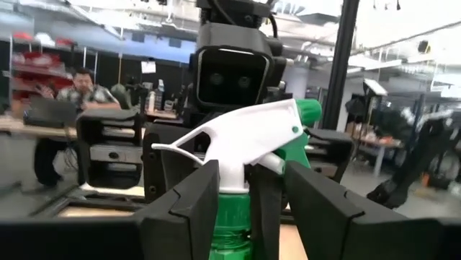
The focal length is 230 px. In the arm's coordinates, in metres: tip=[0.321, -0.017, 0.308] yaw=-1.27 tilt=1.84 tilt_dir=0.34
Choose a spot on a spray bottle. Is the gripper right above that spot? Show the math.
Spray bottle: pixel (256, 134)
Spot straight below the gripper: (254, 173)
Error right in the image ≈ -0.001 m
Error up in the image ≈ 0.003 m
Image right, in the arm's axes = (cos(yaw), sin(yaw)) = (cos(-1.27), sin(-1.27)) = (0.296, -0.955)
Image up, in the arm's axes = (-sin(yaw), cos(yaw)) = (0.955, 0.296)
Move = error right * image right + error up * image up = -0.001 * (0.296, -0.955) + 0.003 * (0.955, 0.296) = (0.003, 0.002) m
Goal = tip + move = (0.321, -0.017) + (0.003, 0.002) = (0.324, -0.015) m
Distance to move = sqrt(0.003^2 + 0.002^2) = 0.004 m
Lined up (within 0.02 m)? 0.004 < 0.02, so yes
